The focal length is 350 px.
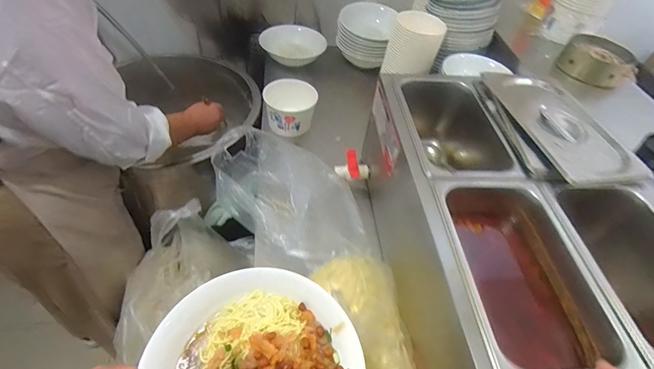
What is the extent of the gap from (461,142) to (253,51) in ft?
2.292

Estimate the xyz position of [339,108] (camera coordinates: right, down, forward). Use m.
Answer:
(0.040, -0.249, 1.162)

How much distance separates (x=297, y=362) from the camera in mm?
327

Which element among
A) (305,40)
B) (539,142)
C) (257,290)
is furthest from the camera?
(305,40)

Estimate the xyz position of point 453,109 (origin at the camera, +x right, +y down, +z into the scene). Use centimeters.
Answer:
(24.3, -14.4, 68.2)

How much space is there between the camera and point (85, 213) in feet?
2.306

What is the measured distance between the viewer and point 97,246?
29.62 inches

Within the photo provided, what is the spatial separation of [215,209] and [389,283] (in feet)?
1.678

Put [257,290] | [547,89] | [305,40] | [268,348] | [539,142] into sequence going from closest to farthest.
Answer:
[268,348] < [257,290] < [539,142] < [547,89] < [305,40]

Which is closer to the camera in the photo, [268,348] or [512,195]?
[268,348]

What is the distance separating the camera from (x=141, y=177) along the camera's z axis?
2.443 ft

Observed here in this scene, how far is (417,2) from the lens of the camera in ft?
3.451

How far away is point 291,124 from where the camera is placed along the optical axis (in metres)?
0.827

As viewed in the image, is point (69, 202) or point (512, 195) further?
point (69, 202)

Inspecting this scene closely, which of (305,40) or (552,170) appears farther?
(305,40)

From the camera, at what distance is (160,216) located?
623 millimetres

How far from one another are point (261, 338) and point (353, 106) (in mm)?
937

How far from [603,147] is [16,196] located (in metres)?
0.948

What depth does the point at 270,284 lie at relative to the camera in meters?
0.376

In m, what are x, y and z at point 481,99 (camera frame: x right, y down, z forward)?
(0.276, -0.152, 0.632)

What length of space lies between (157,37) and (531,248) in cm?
159.0

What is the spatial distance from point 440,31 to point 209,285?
0.748 metres

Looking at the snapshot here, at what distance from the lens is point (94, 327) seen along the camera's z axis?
0.827 metres
